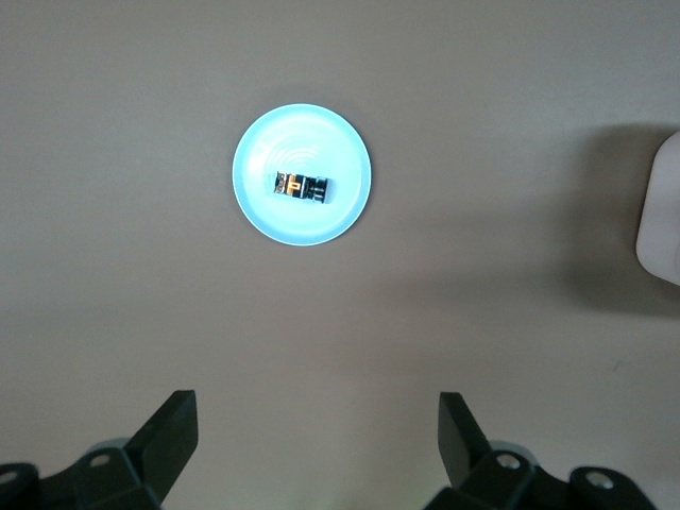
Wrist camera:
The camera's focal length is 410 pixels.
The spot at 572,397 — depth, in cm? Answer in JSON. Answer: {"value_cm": 60.9}
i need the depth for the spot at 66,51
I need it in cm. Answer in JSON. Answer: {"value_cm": 54.4}
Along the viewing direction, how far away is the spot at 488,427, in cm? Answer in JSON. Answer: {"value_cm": 62.3}
